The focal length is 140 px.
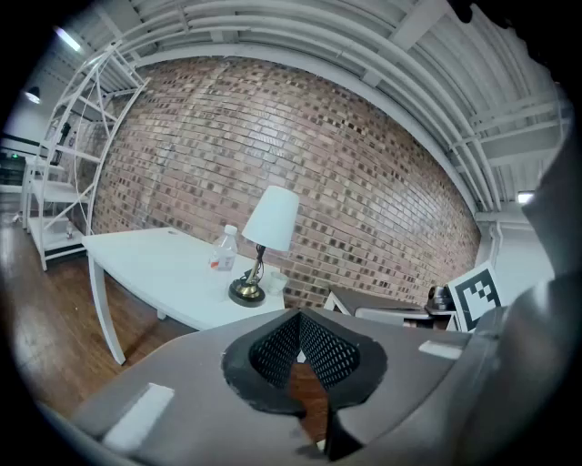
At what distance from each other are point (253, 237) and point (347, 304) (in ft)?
2.206

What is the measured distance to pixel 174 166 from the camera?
28.43 inches

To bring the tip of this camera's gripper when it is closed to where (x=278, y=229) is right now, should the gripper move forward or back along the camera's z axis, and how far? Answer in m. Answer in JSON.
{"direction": "forward", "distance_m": 0.276}

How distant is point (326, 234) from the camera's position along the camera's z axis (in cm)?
92.1

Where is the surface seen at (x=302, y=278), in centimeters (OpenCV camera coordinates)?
(5.3, 30.1, 92.8)

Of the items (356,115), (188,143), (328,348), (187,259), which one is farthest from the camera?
(356,115)

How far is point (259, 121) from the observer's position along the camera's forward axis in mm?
778

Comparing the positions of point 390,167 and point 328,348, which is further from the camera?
point 390,167

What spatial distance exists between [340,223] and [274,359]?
934 mm

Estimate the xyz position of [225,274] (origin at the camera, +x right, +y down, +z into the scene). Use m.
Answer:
(-0.193, 0.110, 0.348)

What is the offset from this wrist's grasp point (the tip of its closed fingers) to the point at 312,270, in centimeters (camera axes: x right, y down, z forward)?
(11.4, 19.7, 82.3)

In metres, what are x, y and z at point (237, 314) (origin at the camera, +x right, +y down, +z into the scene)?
(-0.165, 0.230, 0.347)

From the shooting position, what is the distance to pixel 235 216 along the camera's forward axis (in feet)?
2.711

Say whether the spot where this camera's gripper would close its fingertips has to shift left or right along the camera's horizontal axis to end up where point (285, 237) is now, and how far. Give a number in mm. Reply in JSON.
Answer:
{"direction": "left", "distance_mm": 37}

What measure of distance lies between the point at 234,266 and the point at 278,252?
0.310 m

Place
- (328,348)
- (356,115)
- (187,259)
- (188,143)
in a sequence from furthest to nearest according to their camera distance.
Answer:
(356,115), (188,143), (187,259), (328,348)

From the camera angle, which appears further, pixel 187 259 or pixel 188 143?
pixel 188 143

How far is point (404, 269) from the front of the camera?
3.502 ft

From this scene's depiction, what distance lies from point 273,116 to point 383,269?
57.65 inches

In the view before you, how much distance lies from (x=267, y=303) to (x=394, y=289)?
1227 mm

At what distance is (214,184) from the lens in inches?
30.89

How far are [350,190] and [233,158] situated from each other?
830mm

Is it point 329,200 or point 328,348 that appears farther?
point 329,200

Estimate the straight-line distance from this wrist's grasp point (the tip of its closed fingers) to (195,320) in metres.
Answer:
0.334

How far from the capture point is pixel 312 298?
0.954m

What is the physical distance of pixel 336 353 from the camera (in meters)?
0.063

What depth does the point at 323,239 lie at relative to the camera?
3.023 feet
